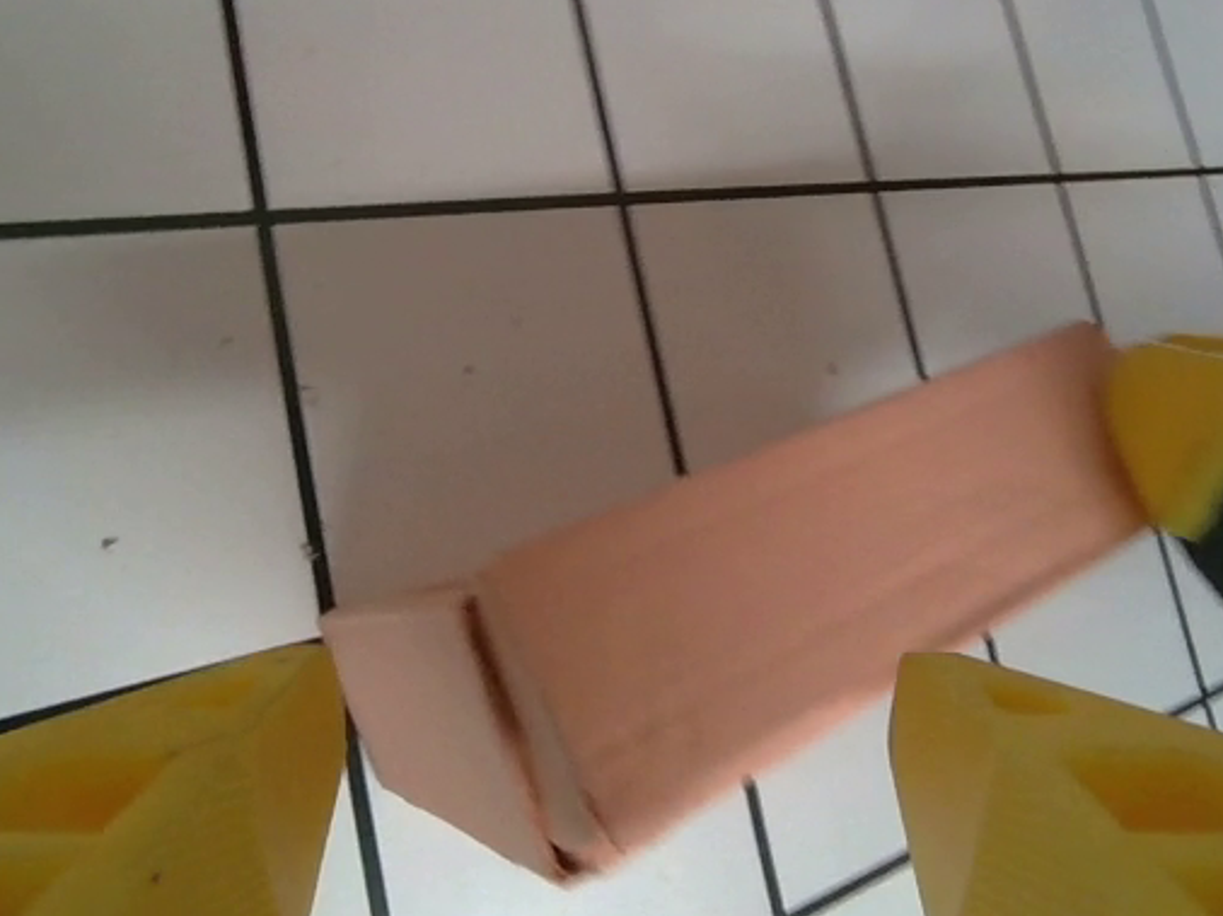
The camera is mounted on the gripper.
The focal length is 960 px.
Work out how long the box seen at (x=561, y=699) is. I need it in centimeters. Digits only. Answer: 16
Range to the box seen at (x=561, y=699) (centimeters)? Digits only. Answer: 12
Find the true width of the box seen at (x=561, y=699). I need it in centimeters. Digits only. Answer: 4
